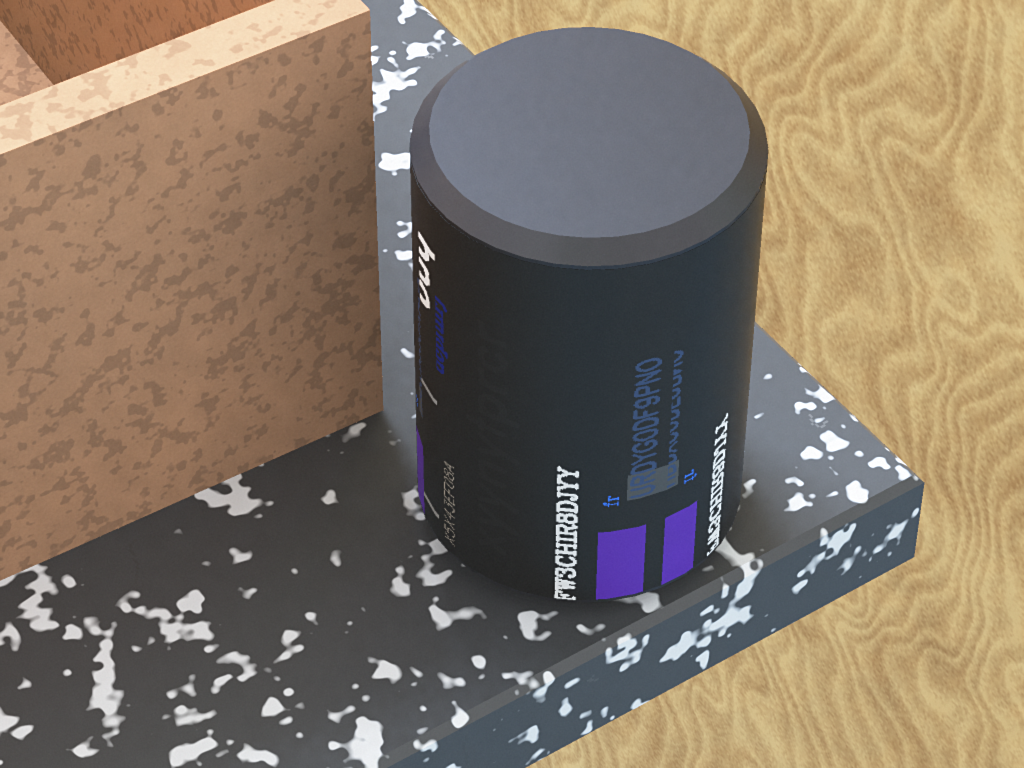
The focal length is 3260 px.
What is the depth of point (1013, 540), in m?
1.23
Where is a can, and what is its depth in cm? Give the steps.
Location: (584, 309)
Edge pixels: (589, 27), (589, 601)
Span in pixels = 601 − 27 = 574 px
Real span ≈ 12.6 cm
Distance = focal length × real span ÷ span in pixels = 3260 × 12.6 ÷ 574 = 71.6 cm
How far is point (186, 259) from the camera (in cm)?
69.8
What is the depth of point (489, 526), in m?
0.71
